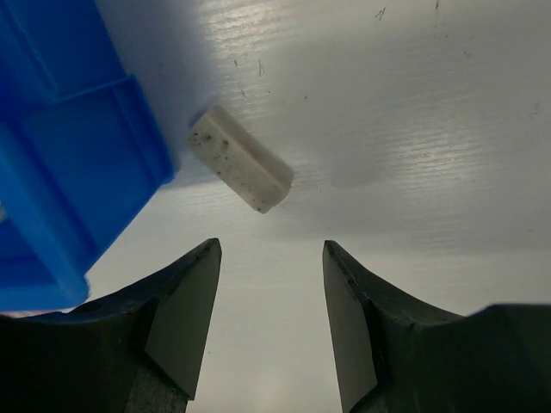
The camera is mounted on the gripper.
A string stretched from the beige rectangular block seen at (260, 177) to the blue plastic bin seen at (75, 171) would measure 7.7 centimetres.
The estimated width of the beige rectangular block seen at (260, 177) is 2.5 centimetres.
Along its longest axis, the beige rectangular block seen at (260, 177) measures 5.3 centimetres.
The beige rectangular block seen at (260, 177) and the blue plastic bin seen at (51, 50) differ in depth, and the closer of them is the blue plastic bin.
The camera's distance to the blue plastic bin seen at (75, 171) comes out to 11.0 centimetres.
